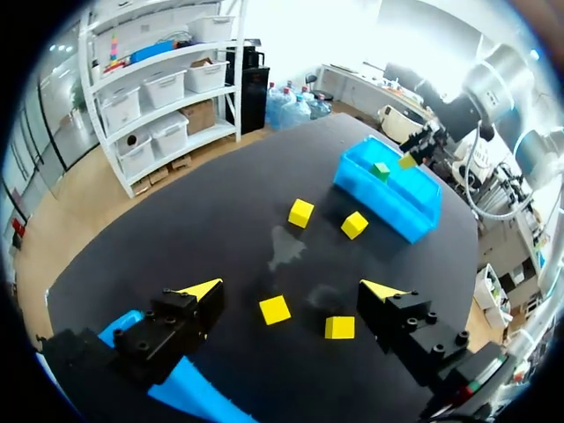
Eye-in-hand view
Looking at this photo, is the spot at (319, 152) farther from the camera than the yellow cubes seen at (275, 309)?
yes
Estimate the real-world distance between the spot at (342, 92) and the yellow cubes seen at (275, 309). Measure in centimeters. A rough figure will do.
327 centimeters
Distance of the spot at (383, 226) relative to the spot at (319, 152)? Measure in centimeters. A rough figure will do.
24 centimeters
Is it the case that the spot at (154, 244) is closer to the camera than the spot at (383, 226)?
yes
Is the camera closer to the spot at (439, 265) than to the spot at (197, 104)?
yes
